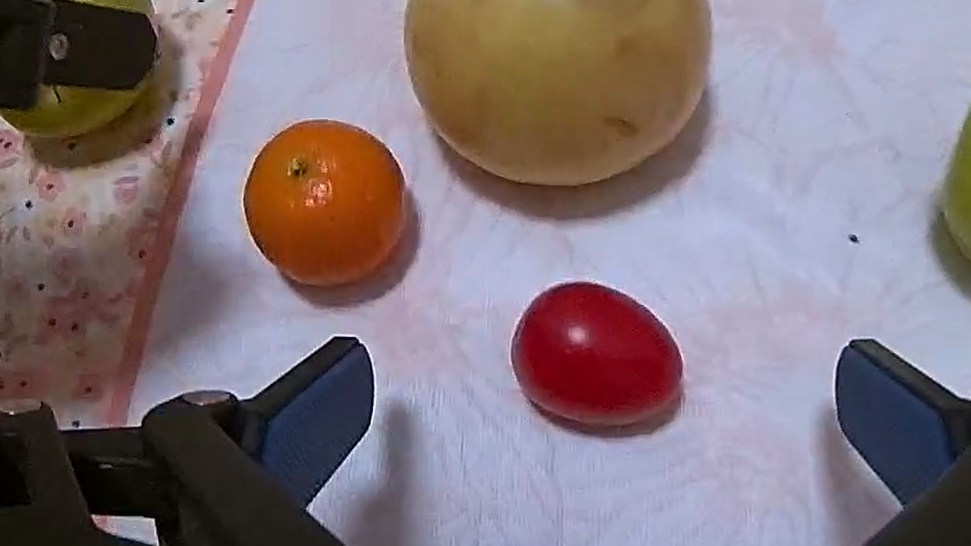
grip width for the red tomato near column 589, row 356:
3 centimetres
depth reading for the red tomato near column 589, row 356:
16 centimetres
